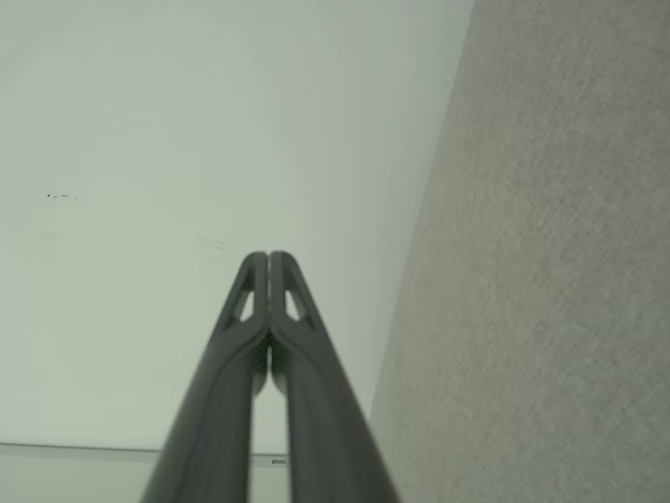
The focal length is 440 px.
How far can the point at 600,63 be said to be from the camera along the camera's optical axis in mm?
196

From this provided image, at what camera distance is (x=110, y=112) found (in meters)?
0.531

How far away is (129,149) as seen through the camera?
1.819 feet

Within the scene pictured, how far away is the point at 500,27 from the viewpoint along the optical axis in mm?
275

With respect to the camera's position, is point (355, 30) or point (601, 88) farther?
point (355, 30)

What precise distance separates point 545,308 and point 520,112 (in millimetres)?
107

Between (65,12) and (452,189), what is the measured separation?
1.602 ft

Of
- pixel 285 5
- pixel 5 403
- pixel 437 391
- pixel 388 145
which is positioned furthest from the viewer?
pixel 5 403

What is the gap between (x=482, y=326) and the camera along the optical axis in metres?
0.294

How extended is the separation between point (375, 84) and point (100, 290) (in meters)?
0.514

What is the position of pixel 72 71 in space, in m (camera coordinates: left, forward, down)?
(0.334, 0.497, -0.232)

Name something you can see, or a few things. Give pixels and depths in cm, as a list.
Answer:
- pale wall (12, 174): 53.2 cm

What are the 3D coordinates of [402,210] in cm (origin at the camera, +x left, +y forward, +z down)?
(-9.3, 63.6, -6.0)

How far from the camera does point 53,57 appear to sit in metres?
0.485

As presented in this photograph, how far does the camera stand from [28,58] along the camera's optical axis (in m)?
0.480

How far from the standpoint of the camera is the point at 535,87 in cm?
24.0

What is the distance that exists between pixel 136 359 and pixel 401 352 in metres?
0.491

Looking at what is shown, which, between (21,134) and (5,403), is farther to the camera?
(5,403)
